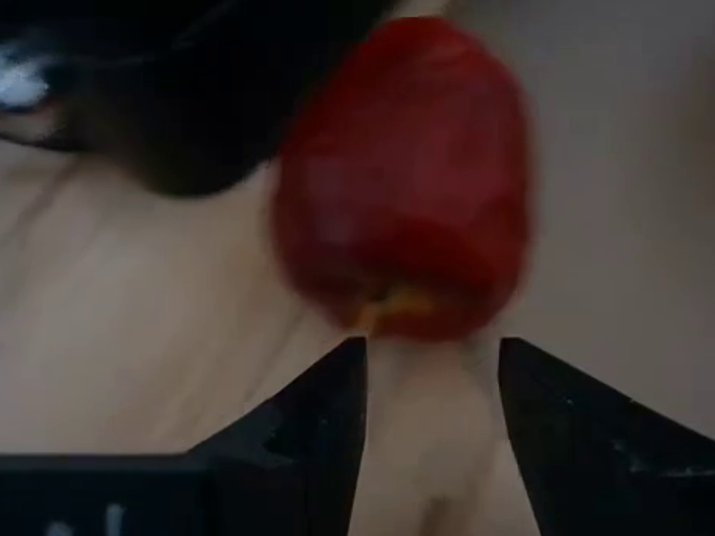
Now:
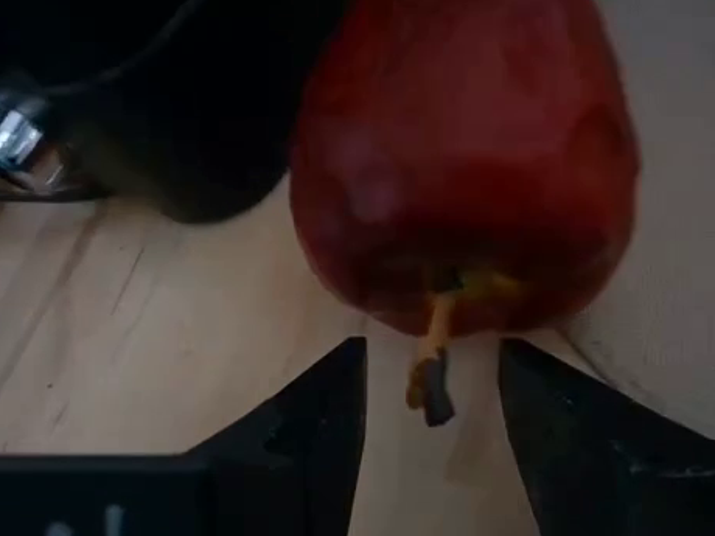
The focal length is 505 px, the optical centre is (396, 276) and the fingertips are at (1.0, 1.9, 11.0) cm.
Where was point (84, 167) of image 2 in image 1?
[77, 126]
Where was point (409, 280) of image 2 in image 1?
[348, 286]
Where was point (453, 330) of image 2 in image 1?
[378, 331]
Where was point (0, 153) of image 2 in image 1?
out of view
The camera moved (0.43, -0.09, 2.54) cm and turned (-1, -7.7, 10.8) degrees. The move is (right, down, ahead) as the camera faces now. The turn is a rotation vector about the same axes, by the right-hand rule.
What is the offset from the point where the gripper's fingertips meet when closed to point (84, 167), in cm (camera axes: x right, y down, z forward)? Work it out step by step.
In image 1: (77, 126)
Lens distortion: small
Without the rotation = (77, 126) rotated by (1, 7.7, -10.8) degrees = (143, 180)
Disparity in x = 143 - 84 = 59 px
Pixels from centre = 143 - 396 = -253 px
Depth = (focal length * move right - pixels from centre * move ahead) / disparity = (505 * 0.43 - (-253) * 2.54) / 59 = (217.15 - (-642.62)) / 59 = 859.77 / 59 = 14.6 cm
Right of the camera = (x - centre x) * depth / focal length = (84 - 396) * 14.6 / 505 = -9.0 cm
Down from the camera = (y - centre y) * depth / focal length = (167 - 276) * 14.6 / 505 = -3.2 cm
From the fingertips = (right, down, depth) - fingertips = (-9.0, -3.2, 14.6) - (1.0, 1.9, 11.0) = (-10.0, -5.1, 3.6) cm
Between the fingers? no
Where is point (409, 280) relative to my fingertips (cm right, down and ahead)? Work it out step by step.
In image 1: (348, 286)
Lens distortion: small
Without the rotation = (348, 286) rotated by (1, 7.7, -10.8) degrees = (418, 280)
Disparity in x = 418 - 409 = 9 px, too small to triangulate
Depth by eye: about 9.1 cm
Right of the camera = (x - centre x) * depth / focal length = (409 - 396) * 9.1 / 505 = 0.2 cm
Down from the camera = (y - centre y) * depth / focal length = (280 - 276) * 9.1 / 505 = 0.1 cm
From the fingertips = (right, down, depth) - fingertips = (0.2, 0.1, 9.1) - (1.0, 1.9, 11.0) = (-0.8, -1.8, -1.9) cm
Between the fingers? no
